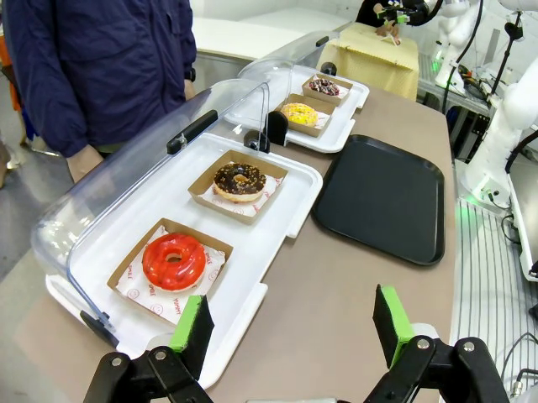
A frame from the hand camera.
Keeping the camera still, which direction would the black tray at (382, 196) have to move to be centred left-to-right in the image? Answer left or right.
Left.
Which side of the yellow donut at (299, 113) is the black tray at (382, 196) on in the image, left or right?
Right.
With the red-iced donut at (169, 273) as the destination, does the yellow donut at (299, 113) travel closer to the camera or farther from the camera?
Closer.
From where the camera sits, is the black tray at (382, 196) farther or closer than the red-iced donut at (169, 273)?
Farther.
